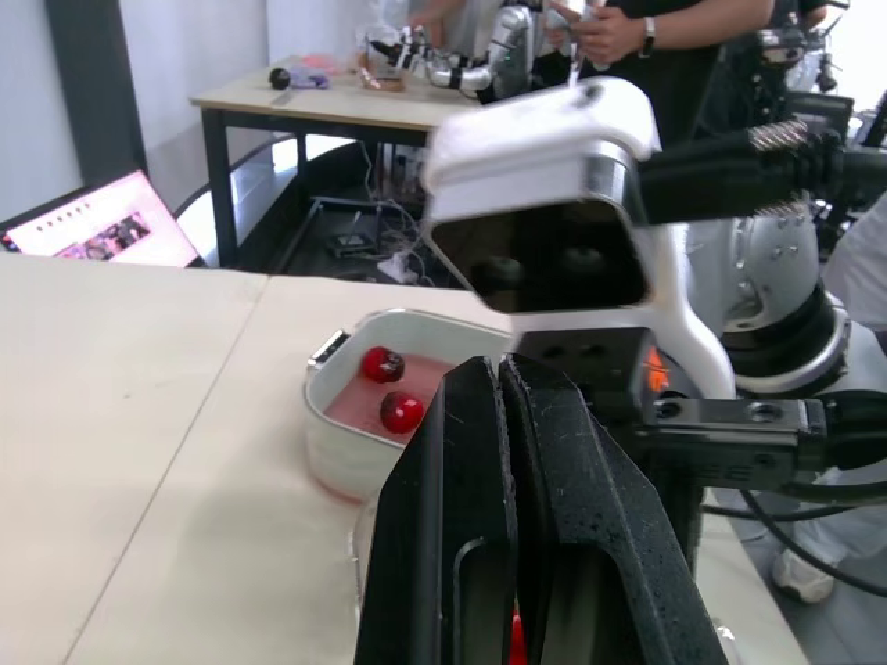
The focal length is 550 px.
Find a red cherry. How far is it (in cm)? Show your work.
Location: (402, 412)
Edge pixels: (401, 392), (401, 432)
Span in the image = 432 - 392 = 40 px
Physical span ≈ 2.7 cm
Depth = focal length · physical span / span in the image = 550 · 2.7 / 40 = 37.1 cm
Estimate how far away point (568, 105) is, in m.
0.108
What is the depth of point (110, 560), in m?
0.307
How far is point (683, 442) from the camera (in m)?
0.119
